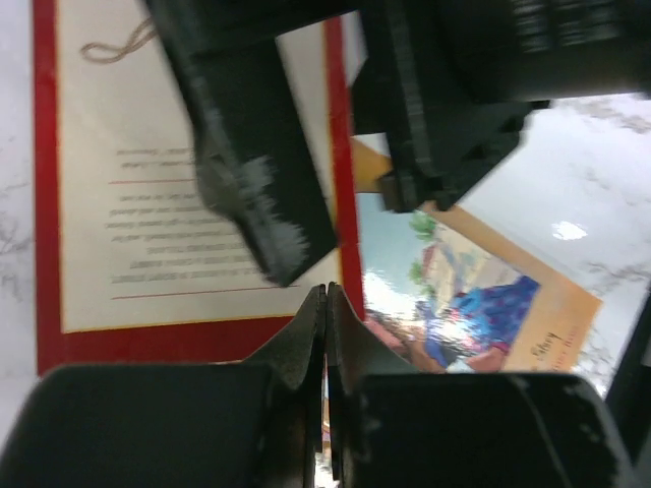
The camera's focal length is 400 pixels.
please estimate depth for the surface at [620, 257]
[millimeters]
242 mm
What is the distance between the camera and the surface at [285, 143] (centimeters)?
9 cm
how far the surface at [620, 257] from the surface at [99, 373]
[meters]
0.29 m
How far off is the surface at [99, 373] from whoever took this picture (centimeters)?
3 cm
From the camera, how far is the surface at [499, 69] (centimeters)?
8 cm
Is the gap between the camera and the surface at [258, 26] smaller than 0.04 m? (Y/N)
N
